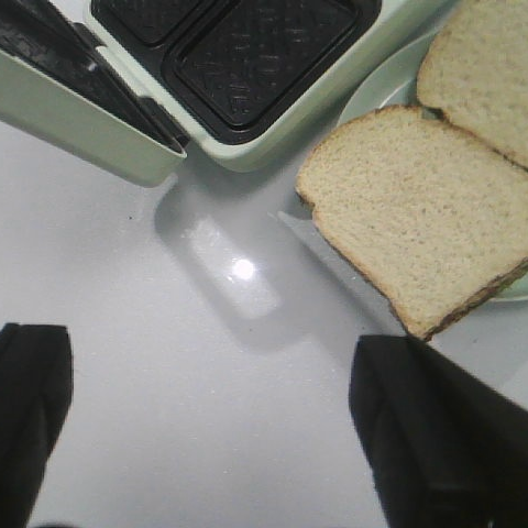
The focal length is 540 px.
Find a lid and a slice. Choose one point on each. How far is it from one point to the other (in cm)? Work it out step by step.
Lid: at (8, 57), depth ≈ 22.1 cm
Slice: at (432, 215), depth ≈ 30.1 cm
Gap in the image plane ≈ 21.4 cm
Depth gap = 30.1 - 22.1 = 8.0 cm
Total distance = sqrt(gap in the image plane^2 + depth gap^2) = sqrt(21.4^2 + 8.0^2) = 22.8 cm
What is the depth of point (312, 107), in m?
0.342
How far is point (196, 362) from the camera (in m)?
0.369
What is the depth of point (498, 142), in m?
0.303
